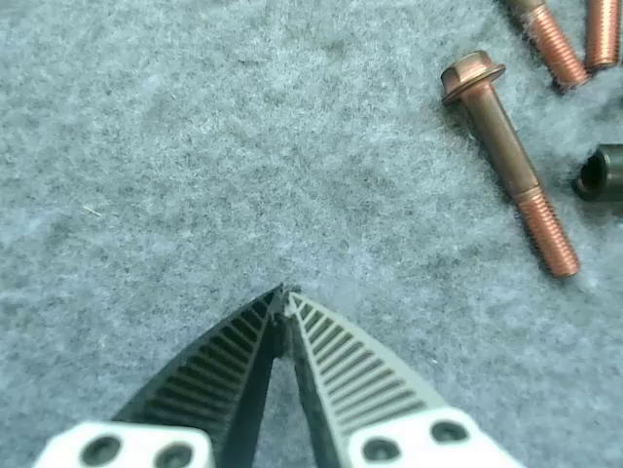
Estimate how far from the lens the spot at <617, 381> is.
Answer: 13.8 centimetres
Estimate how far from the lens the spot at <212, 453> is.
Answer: 7.2 centimetres
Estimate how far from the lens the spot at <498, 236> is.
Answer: 14.2 centimetres
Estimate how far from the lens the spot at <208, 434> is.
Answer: 7.8 centimetres
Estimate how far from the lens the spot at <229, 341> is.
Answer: 10.5 centimetres
